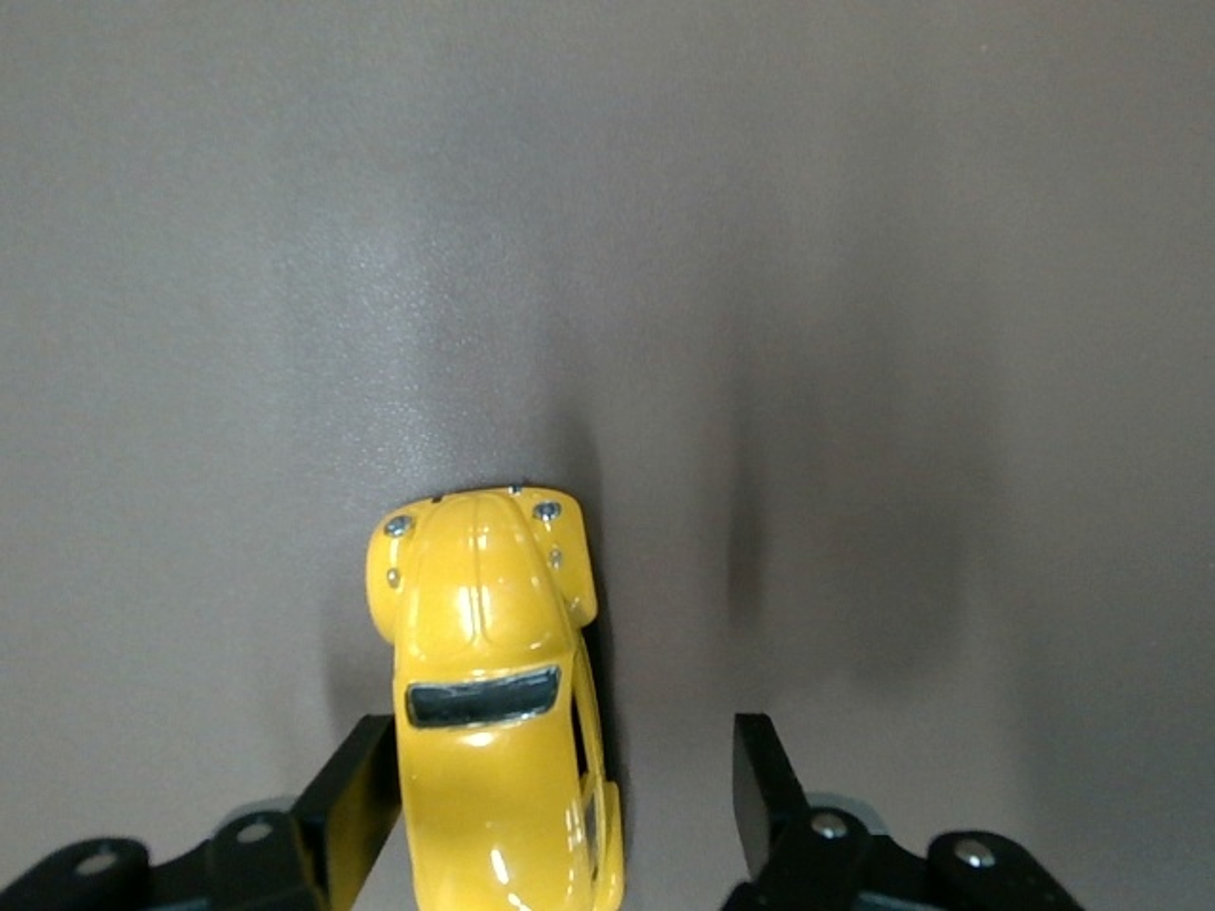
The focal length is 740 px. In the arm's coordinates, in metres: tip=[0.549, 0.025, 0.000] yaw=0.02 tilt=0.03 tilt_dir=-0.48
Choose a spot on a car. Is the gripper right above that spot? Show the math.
Car: pixel (562, 815)
Where the gripper would land: (567, 741)
Offset right in the picture: about 0.000 m
Offset up in the picture: about -0.003 m
Picture right, in the arm's axes = (cos(yaw), sin(yaw)) = (cos(0.02), sin(0.02)) = (1.000, 0.020)
Picture up, in the arm's axes = (-sin(yaw), cos(yaw)) = (-0.020, 1.000)
Move = offset right * picture right + offset up * picture up = 0.000 * (1.000, 0.020) + (-0.003) * (-0.020, 1.000) = (0.000, -0.003) m
New position = tip + move = (0.549, 0.025) + (0.000, -0.003) = (0.549, 0.022) m
Length of the move = sqrt(0.000^2 + (-0.003)^2) = 0.003 m
Lined up (within 0.02 m)? 0.003 < 0.02, so yes
